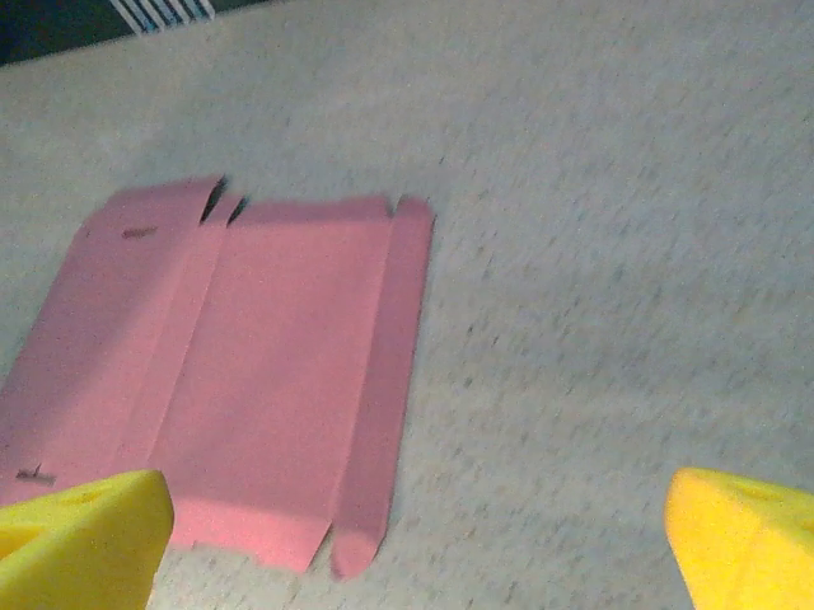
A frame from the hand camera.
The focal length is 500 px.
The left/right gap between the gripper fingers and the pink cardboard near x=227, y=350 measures 12.5 cm to the left.
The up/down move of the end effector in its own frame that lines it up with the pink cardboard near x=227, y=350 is 10.1 cm down.
